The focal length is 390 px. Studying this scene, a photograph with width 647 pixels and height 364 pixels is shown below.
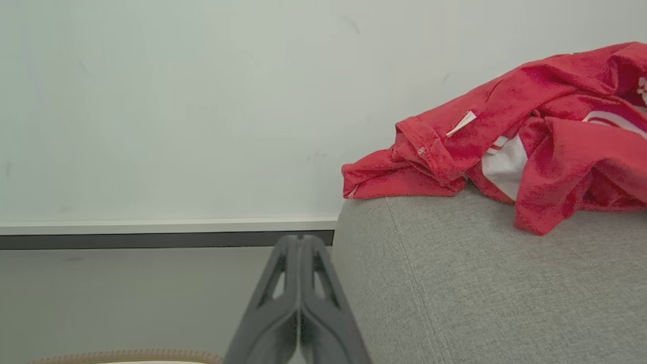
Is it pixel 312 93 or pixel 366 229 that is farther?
pixel 312 93

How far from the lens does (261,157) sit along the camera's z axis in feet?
2.391

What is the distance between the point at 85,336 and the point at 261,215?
0.385 meters

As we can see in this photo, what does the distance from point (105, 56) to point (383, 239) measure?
1.793 feet

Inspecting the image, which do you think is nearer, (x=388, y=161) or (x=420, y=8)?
(x=388, y=161)

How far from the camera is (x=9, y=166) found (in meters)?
0.701

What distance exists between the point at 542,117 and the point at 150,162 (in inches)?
25.23

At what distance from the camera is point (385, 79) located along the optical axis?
672mm

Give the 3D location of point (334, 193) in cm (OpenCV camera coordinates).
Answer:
(2.0, 2.3, 77.3)

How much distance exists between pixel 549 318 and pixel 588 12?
59.9 centimetres

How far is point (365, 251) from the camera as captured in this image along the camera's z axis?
1.228 feet

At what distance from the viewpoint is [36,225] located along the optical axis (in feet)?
2.490

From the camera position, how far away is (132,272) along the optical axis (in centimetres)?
74.8

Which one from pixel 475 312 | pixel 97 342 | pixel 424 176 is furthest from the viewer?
pixel 97 342

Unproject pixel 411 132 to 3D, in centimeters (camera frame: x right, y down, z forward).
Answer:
(8.5, -4.8, 38.9)

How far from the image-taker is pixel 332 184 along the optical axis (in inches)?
30.15

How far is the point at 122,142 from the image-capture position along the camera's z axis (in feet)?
2.277

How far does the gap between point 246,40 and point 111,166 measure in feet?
1.148

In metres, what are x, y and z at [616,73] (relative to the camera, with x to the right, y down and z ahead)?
(0.227, -0.084, 0.314)

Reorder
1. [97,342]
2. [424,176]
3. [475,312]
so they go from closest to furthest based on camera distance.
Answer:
[475,312] → [424,176] → [97,342]

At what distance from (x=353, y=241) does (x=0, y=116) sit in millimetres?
675

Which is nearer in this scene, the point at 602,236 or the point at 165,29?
the point at 602,236

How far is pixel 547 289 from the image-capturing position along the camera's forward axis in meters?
0.253
